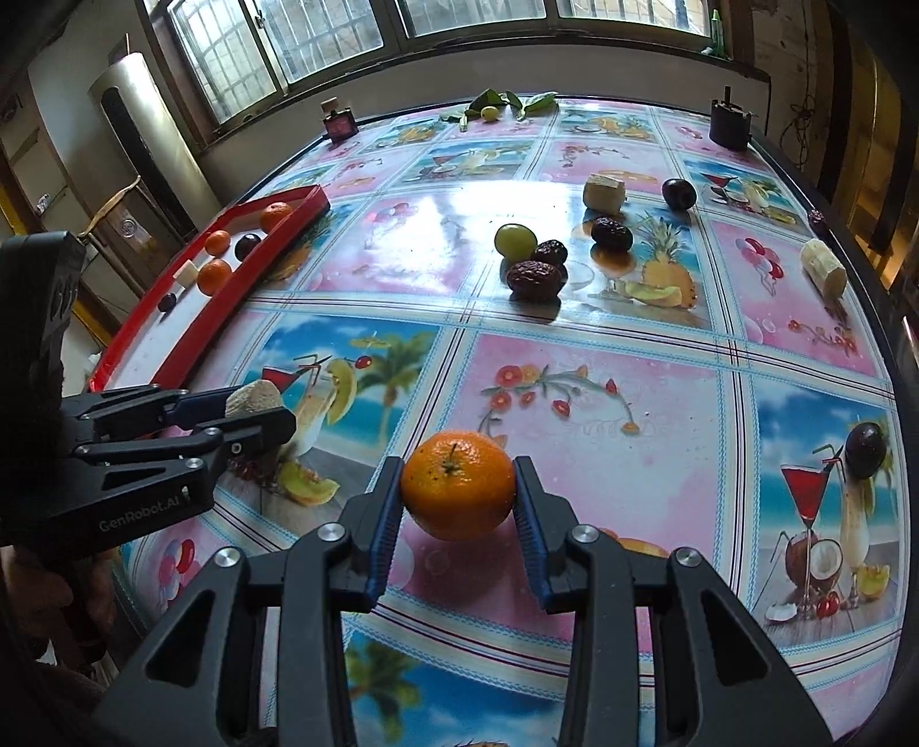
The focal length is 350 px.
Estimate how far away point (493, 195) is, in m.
0.265
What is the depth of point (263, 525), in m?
0.141
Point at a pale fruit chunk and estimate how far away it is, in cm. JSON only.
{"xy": [604, 193], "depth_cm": 20.7}
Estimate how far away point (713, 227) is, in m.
0.196
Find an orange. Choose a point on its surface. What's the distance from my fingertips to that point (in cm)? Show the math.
Where the fingertips would meet: at (458, 476), depth ≈ 12.9 cm
Orange: at (458, 486), depth ≈ 9.5 cm
Forward = object depth - fingertip depth = 9.5 - 12.9 = -3.4 cm
Right of the fingertips ≈ 0.0 cm
Down from the fingertips ≈ -0.7 cm
Distance = √(forward² + right² + down²) = √((-3.4)² + 0.0² + (-0.7)²) = 3.5 cm
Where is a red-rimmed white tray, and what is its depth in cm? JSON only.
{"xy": [164, 346], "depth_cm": 26.6}
